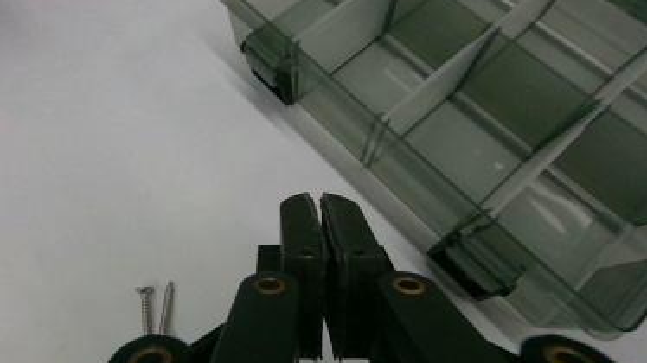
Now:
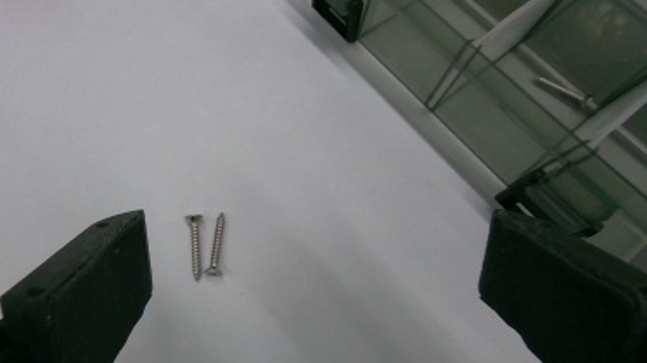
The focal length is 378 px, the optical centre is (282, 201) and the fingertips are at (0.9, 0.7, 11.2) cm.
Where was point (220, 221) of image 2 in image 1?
[168, 290]
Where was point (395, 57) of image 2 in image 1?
[326, 118]
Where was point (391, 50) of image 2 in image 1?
[322, 113]
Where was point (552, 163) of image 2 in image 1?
[464, 227]
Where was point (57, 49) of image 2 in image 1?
[23, 134]
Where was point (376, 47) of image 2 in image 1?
[311, 107]
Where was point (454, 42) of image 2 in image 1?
[365, 116]
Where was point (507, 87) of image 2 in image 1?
[415, 162]
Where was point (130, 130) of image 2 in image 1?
[87, 207]
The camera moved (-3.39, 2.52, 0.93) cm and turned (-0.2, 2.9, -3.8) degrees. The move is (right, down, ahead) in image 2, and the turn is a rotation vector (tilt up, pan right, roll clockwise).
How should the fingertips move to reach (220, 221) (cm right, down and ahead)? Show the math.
In image 1: (168, 290)
Lens distortion: small
Without the rotation = (168, 290) rotated by (0.2, -2.9, 3.8) degrees = (141, 282)
Parallax in x = 141 - 220 = -79 px
Pixels from centre = 141 - 282 = -141 px
Depth = (focal length × move right - pixels from centre × move ahead) / parallax = (378 × (-3.39) - (-141) × 0.93) / (-79) = (-1281.42 - (-131.13)) / (-79) = -1150.29 / (-79) = 14.6 cm
Right of the camera = (x - centre x) × depth / focal length = (220 - 282) × 14.6 / 378 = -2.4 cm
Down from the camera = (y - centre y) × depth / focal length = (221 - 201) × 14.6 / 378 = 0.8 cm
Offset = (right, down, depth) - fingertips = (-2.4, 0.8, 14.6) - (0.9, 0.7, 11.2) = (-3.3, 0.1, 3.4) cm
Between the fingers? no
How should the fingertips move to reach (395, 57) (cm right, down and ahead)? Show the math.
In image 1: (326, 118)
Lens distortion: small
Without the rotation = (326, 118) rotated by (0.2, -2.9, 3.8) degrees = (312, 119)
Parallax in x = 312 - 395 = -83 px
Pixels from centre = 312 - 282 = 30 px
Depth = (focal length × move right - pixels from centre × move ahead) / parallax = (378 × (-3.39) - 30 × 0.93) / (-83) = (-1281.42 - 27.9) / (-83) = -1309.32 / (-83) = 15.8 cm
Right of the camera = (x - centre x) × depth / focal length = (395 - 282) × 15.8 / 378 = 4.7 cm
Down from the camera = (y - centre y) × depth / focal length = (57 - 201) × 15.8 / 378 = -6.0 cm
Offset = (right, down, depth) - fingertips = (4.7, -6.0, 15.8) - (0.9, 0.7, 11.2) = (3.8, -6.7, 4.6) cm
Between the fingers? no
